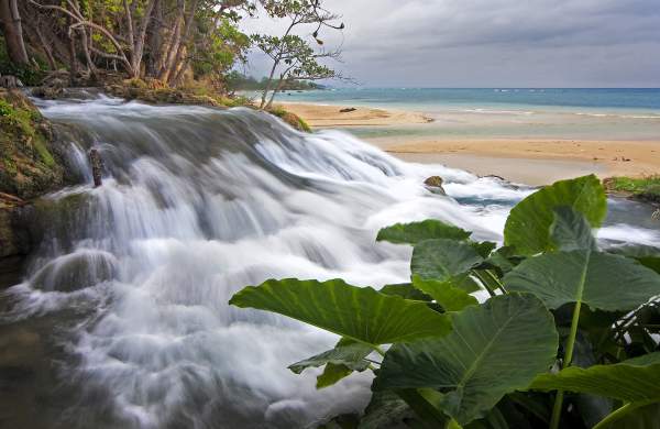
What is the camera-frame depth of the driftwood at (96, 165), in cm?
437.1
